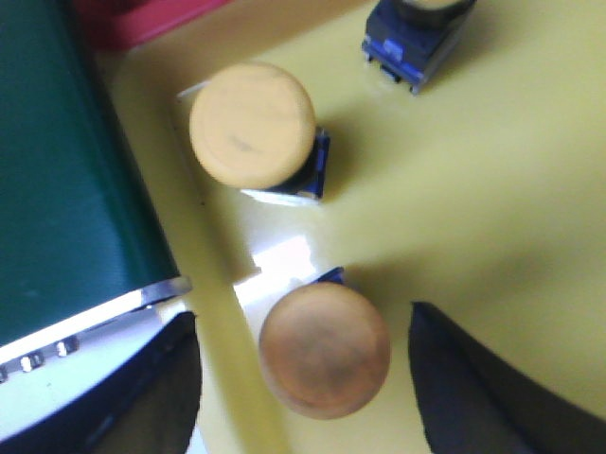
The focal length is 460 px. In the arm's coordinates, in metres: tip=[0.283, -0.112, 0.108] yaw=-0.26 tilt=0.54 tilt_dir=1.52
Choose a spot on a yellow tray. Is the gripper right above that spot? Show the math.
Yellow tray: pixel (464, 205)
Spot straight below the gripper: (318, 338)
Gap right in the image ≈ 0.058 m
Gap up in the image ≈ 0.050 m
Image right, in the arm's axes = (cos(yaw), sin(yaw)) = (cos(-0.26), sin(-0.26)) = (0.966, -0.257)
Image up, in the arm's axes = (-sin(yaw), cos(yaw)) = (0.257, 0.966)
Move = gap right × image right + gap up × image up = 0.058 × (0.966, -0.257) + 0.050 × (0.257, 0.966) = (0.069, 0.033) m
Target = tip + move = (0.283, -0.112) + (0.069, 0.033) = (0.352, -0.079) m
Distance to move = √(0.069² + 0.033²) = 0.076 m
Lined up (within 0.02 m)? 0.076 ≥ 0.02, so no
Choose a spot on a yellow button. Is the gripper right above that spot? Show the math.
Yellow button: pixel (251, 118)
Spot straight below the gripper: (318, 338)
Gap right in the image ≈ -0.018 m
Gap up in the image ≈ 0.064 m
Image right, in the arm's axes = (cos(yaw), sin(yaw)) = (cos(-0.26), sin(-0.26)) = (0.966, -0.257)
Image up, in the arm's axes = (-sin(yaw), cos(yaw)) = (0.257, 0.966)
Move = gap right × image right + gap up × image up = -0.018 × (0.966, -0.257) + 0.064 × (0.257, 0.966) = (-0.001, 0.066) m
Target = tip + move = (0.283, -0.112) + (-0.001, 0.066) = (0.282, -0.046) m
Distance to move = √((-0.001)² + 0.066²) = 0.066 m
Lined up (within 0.02 m)? 0.066 ≥ 0.02, so no
